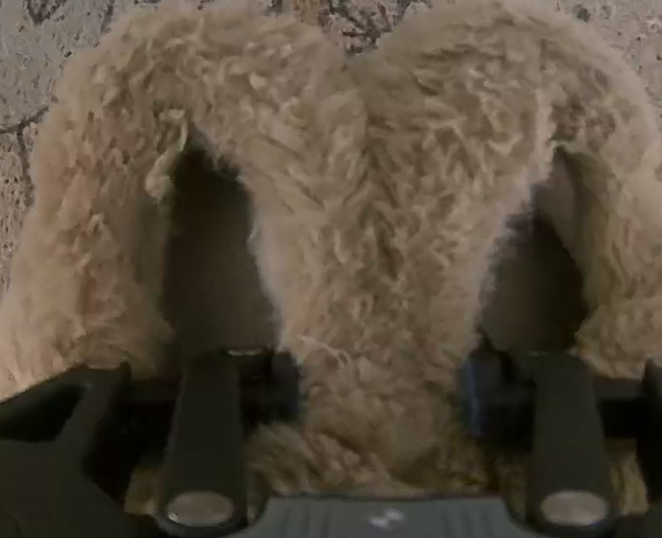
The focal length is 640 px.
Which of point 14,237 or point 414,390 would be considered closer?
point 414,390

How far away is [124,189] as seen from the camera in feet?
0.363

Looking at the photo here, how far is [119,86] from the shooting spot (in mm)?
114

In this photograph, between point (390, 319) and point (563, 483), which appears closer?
point (563, 483)

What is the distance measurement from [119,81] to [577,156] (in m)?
0.092

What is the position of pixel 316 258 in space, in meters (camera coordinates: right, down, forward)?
(-0.002, -0.002, 0.108)

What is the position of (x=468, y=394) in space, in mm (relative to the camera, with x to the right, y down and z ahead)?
(23, 21, 104)

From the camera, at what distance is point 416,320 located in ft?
0.359

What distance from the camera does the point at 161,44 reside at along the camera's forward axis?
0.380 ft

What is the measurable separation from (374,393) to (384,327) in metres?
0.011

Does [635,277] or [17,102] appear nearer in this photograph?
[635,277]

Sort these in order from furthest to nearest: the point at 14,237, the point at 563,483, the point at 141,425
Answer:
the point at 14,237 > the point at 141,425 > the point at 563,483

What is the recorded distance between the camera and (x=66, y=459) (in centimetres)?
7.1

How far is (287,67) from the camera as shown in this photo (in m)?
0.114

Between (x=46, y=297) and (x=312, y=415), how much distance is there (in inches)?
1.96

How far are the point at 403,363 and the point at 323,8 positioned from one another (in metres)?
0.160

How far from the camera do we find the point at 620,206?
4.64 inches

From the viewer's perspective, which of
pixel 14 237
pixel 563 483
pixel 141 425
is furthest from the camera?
pixel 14 237

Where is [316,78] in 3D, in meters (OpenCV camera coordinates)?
(-0.003, -0.035, 0.114)

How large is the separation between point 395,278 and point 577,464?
0.172ft

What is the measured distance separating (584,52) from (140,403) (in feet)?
0.342

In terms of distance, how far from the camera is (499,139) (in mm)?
109

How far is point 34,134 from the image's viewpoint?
0.206 metres
